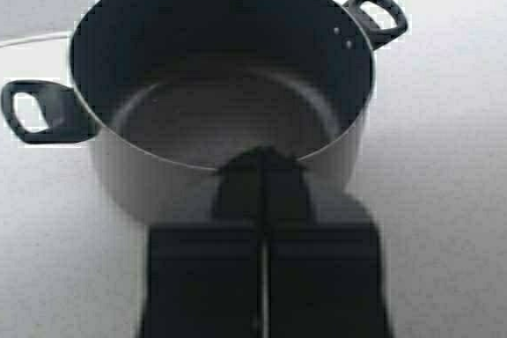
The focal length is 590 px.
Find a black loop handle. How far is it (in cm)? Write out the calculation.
Location: (70, 124)
Opposite edges: (3, 112), (86, 112)
Size in the image = 86 - 3 = 83 px
Actual size ≈ 6.4 cm
Depth = focal length · actual size / size in the image = 590 · 6.4 / 83 = 45.5 cm
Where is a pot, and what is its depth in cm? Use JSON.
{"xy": [202, 64], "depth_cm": 63.4}
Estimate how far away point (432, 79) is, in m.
0.669
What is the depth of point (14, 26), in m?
0.675
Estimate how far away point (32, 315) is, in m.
0.456
